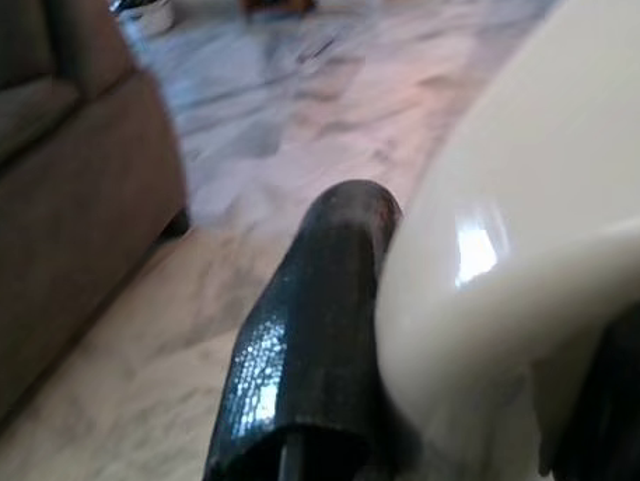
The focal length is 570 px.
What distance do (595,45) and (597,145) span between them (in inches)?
0.57

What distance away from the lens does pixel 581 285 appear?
0.206ft

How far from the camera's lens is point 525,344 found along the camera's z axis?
0.222 feet

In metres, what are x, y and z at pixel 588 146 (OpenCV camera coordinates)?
(0.031, -0.011, 0.063)

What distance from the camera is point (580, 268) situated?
0.062 meters

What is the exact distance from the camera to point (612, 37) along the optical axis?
2.59 inches

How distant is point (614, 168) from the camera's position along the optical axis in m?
0.059

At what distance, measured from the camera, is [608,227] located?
0.059 meters

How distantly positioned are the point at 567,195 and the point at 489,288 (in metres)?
0.014

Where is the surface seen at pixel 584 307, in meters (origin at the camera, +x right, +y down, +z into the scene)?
(0.031, 0.008, 0.064)

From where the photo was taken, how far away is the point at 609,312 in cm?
6.4

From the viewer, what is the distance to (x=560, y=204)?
6.2 cm

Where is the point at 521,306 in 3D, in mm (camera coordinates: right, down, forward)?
(24, 8, 66)

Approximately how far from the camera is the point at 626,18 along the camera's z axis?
6.5cm
